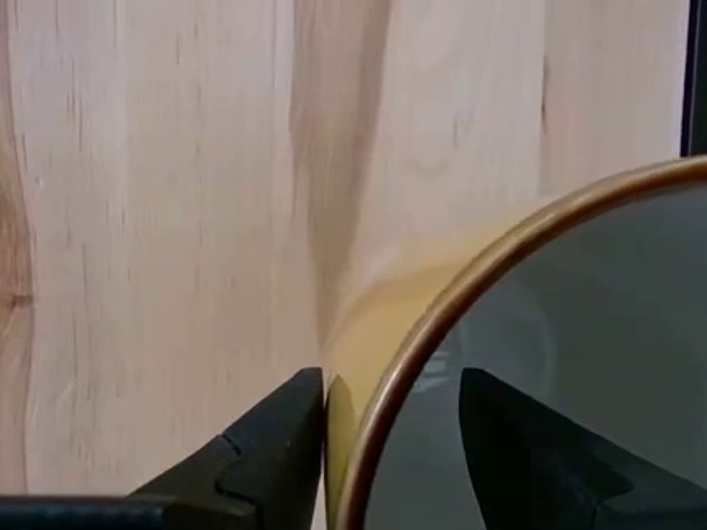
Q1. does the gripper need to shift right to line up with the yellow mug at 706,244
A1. yes

